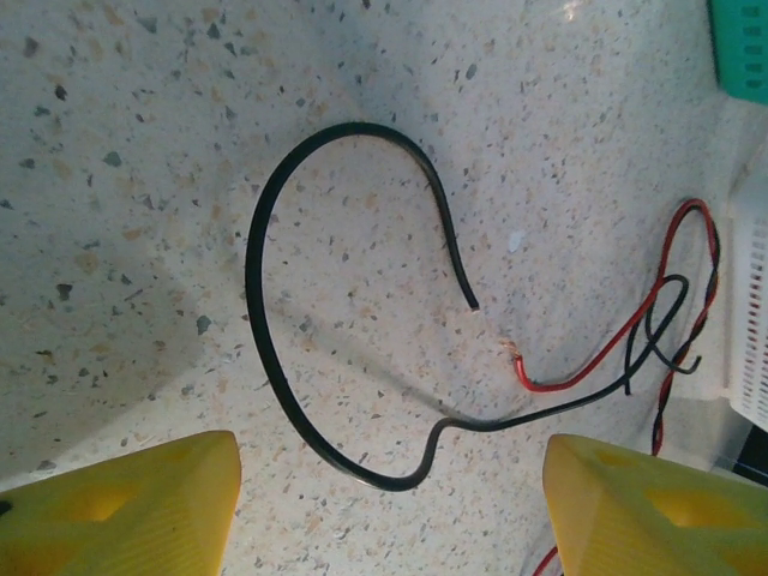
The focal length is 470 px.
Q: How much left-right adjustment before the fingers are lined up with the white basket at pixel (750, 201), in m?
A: right 0.242 m
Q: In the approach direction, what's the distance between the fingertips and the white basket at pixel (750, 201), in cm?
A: 24.2 cm
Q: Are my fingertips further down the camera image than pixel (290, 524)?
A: no
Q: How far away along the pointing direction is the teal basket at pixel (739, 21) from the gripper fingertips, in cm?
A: 19.2 cm
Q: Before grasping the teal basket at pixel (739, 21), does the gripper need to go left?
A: no
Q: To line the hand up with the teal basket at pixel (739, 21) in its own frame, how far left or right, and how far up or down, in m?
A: right 0.166 m, then up 0.086 m
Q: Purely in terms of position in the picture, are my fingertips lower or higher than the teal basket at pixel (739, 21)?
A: lower
